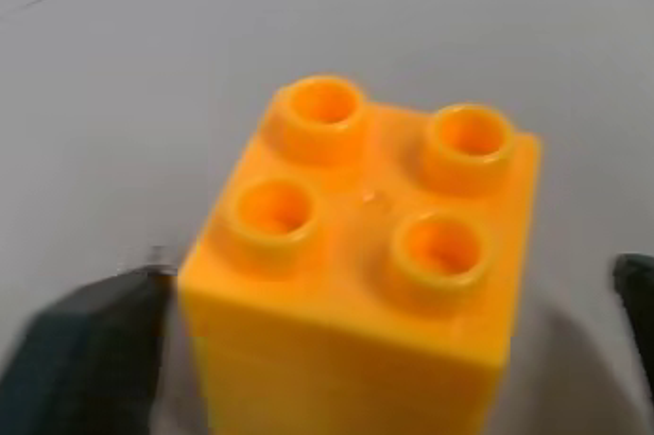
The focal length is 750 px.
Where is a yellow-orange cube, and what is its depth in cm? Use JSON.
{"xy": [352, 273], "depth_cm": 7.9}
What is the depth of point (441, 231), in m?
0.079
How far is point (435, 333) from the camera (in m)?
0.074
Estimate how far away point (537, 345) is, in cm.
11.5
